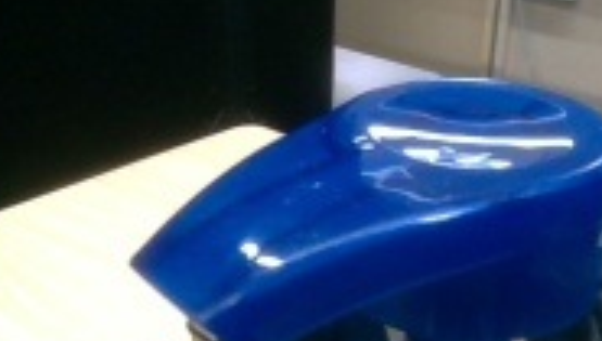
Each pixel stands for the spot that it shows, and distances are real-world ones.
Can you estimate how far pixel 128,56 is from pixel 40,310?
1.15 meters

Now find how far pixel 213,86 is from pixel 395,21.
0.60 meters

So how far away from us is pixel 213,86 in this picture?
1.72 meters

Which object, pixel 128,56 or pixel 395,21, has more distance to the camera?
pixel 395,21

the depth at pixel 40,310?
0.50 meters

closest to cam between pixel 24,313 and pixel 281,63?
pixel 24,313

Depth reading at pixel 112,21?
1.54 meters

